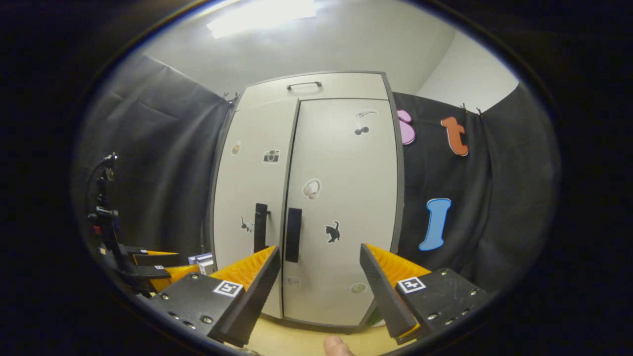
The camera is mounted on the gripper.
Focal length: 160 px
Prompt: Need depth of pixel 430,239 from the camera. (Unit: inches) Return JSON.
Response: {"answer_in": 20.4}

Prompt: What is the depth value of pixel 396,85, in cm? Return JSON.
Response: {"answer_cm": 120.9}

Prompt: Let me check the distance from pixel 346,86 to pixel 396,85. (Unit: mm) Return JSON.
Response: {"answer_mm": 1408}

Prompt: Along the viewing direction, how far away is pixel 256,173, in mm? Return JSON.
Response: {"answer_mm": 344}

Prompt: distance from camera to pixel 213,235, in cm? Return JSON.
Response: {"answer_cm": 35.8}

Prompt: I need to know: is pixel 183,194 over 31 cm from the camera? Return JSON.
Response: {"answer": true}

